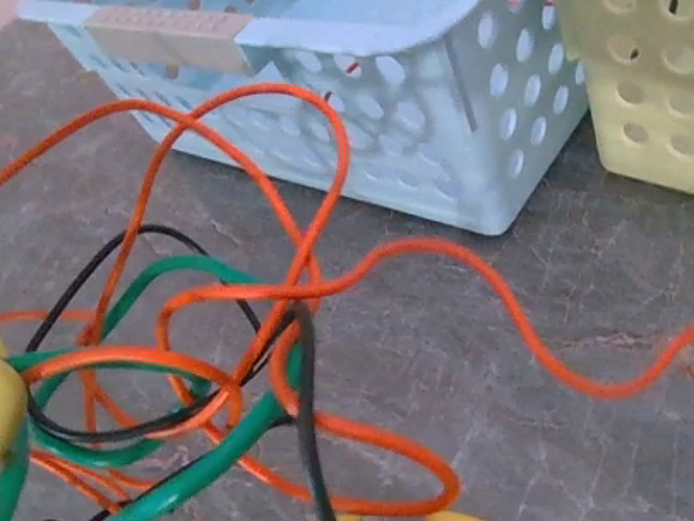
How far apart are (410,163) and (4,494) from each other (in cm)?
14.4

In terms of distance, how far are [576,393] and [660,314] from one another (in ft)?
0.108

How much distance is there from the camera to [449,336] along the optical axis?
0.200 meters

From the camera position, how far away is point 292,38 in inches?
6.73

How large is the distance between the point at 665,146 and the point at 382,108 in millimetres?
81

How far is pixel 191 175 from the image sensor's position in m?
0.307

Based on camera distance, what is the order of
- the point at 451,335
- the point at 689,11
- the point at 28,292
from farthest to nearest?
the point at 28,292
the point at 451,335
the point at 689,11

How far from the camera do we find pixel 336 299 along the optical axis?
22.7 centimetres

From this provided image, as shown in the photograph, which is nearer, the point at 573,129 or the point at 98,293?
the point at 573,129

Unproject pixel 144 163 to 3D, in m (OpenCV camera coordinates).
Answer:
(-0.096, -0.046, 0.329)

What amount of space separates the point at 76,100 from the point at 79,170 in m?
0.075

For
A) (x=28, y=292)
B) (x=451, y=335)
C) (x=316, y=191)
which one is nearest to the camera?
(x=451, y=335)

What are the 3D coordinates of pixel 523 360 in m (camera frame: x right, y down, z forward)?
(0.050, 0.028, 0.185)

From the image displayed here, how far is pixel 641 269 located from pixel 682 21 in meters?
0.070

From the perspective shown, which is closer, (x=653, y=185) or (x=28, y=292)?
(x=653, y=185)

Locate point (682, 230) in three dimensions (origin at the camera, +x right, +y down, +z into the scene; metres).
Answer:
(0.099, -0.009, 0.192)

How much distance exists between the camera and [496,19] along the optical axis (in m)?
0.166

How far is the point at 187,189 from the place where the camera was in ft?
0.989

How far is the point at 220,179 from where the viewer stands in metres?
0.297

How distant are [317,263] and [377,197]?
0.031 m

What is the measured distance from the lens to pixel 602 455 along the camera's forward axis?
160 mm

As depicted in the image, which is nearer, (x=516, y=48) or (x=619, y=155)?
(x=516, y=48)

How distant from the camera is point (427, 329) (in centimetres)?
20.5
